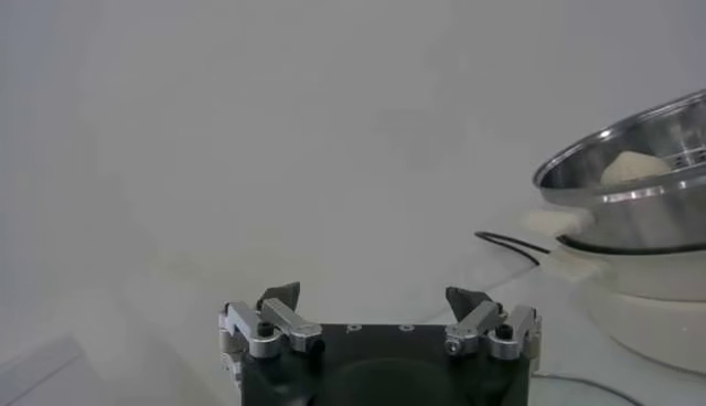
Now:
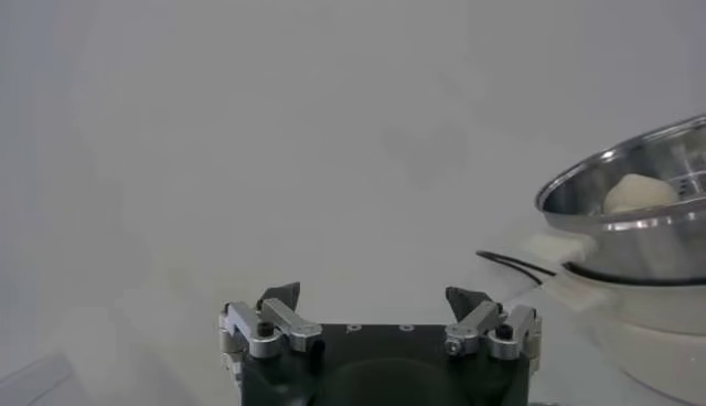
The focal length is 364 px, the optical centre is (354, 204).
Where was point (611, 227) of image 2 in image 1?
[606, 199]
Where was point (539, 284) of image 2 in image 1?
[537, 264]
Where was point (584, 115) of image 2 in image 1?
[582, 96]
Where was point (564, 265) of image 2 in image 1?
[559, 238]
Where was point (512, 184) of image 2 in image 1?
[510, 166]
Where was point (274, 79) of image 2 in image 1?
[273, 61]
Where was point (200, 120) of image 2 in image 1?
[200, 102]
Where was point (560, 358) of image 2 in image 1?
[556, 331]
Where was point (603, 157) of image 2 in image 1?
[601, 136]
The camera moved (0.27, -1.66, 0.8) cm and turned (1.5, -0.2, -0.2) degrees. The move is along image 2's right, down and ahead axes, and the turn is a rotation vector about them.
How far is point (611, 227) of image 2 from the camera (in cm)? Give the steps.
Same point in image 1: (606, 199)
Lens distortion: small
With the camera's turn undone = (606, 199) rotated by (-1.5, 0.2, 0.2) degrees = (608, 209)
Shift in y = 209 - 227 = -18 px
Pixels from centre = 209 - 204 = 5 px
Depth = (focal length * move down - pixels from centre * move ahead) / shift = (364 * (-1.66) - 5 * 0.8) / (-18) = (-604.24 - 4) / (-18) = -608.24 / (-18) = 33.8 cm
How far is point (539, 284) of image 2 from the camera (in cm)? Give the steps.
Same point in image 1: (537, 264)
Lens distortion: small
With the camera's turn undone = (537, 264) rotated by (-1.5, 0.2, 0.2) degrees = (539, 275)
Shift in y = 275 - 284 = -9 px, too small to triangulate
Depth ≈ 70.6 cm
